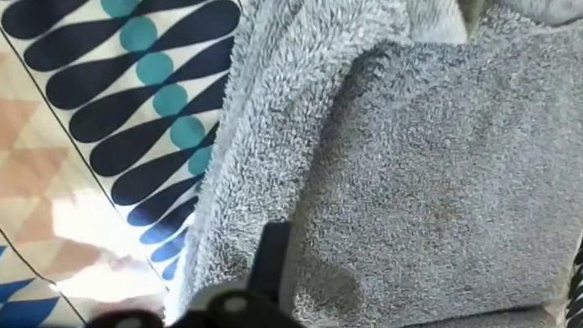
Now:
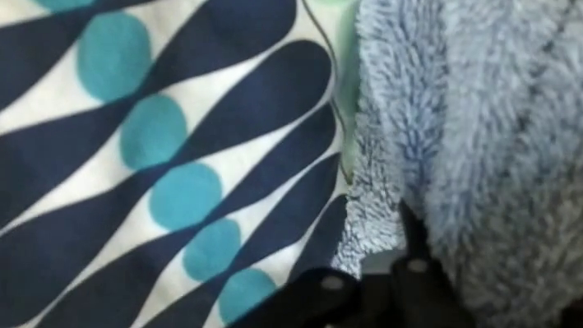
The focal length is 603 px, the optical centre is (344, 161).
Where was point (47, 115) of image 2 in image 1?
[87, 19]
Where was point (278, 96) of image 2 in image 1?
[212, 27]
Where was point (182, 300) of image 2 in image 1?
[152, 123]
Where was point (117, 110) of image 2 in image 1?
[120, 21]
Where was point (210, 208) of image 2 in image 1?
[170, 79]
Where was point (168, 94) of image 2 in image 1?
[147, 17]
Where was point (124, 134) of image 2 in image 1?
[124, 33]
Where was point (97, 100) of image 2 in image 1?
[110, 16]
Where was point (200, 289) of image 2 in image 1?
[163, 120]
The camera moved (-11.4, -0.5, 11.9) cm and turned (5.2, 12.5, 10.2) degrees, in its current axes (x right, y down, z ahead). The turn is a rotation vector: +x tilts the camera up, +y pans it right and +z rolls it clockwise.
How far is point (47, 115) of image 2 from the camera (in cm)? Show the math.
Same point in image 1: (87, 19)
Lens distortion: small
Without the rotation = (87, 19) rotated by (-5.2, -12.5, -10.2) degrees = (-101, 126)
Disparity in x = -101 - 47 = -148 px
Pixels from centre = -101 - 344 = -445 px
Depth = (focal length * move right - pixels from centre * move ahead) / disparity = (603 * (-11.4) - (-445) * 11.9) / (-148) = (-6874.2 - (-5295.5)) / (-148) = -1578.7 / (-148) = 10.7 cm
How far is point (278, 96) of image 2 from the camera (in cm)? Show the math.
Same point in image 1: (212, 27)
Lens distortion: small
Without the rotation = (212, 27) rotated by (-5.2, -12.5, -10.2) degrees = (50, 114)
Disparity in x = 50 - 278 = -228 px
Pixels from centre = 50 - 344 = -294 px
Depth = (focal length * move right - pixels from centre * move ahead) / disparity = (603 * (-11.4) - (-294) * 11.9) / (-228) = (-6874.2 - (-3498.6)) / (-228) = -3375.6 / (-228) = 14.8 cm
